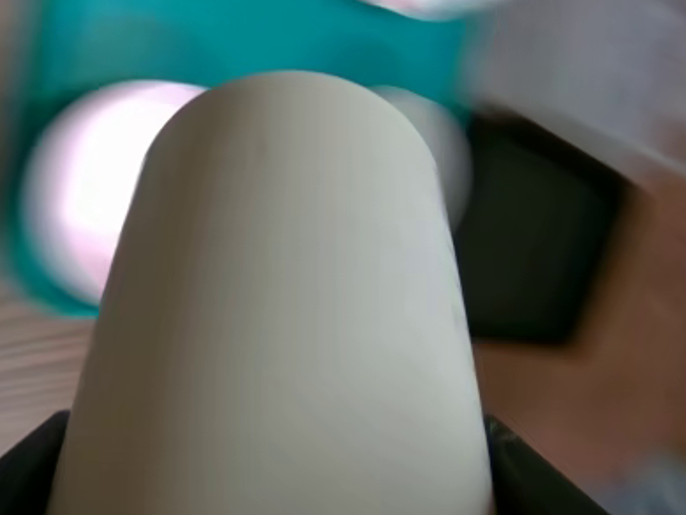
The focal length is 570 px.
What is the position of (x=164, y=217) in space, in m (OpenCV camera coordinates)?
(-0.027, -0.006, 0.083)

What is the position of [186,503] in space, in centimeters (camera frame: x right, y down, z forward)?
(-1.6, 2.6, 5.9)

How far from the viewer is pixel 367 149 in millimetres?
87

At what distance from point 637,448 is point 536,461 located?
92.1 centimetres

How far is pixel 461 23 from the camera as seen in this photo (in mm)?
435

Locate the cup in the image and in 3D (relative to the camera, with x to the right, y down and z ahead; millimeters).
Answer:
[286,309], at (-7, 6, 70)

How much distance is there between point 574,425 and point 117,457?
2.506 ft

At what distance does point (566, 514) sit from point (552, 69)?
501 millimetres

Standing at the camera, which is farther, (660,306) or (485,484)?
(660,306)

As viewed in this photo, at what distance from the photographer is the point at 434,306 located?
3.24 inches

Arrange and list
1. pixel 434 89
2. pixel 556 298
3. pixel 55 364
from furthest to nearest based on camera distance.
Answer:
pixel 556 298, pixel 434 89, pixel 55 364

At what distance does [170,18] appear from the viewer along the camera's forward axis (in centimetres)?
30.4

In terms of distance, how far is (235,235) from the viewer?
0.247 feet

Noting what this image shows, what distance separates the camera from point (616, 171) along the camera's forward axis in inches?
23.97

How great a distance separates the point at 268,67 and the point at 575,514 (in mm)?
326

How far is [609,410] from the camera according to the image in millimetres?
788

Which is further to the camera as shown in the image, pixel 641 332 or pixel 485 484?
pixel 641 332

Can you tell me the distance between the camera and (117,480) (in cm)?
6.2
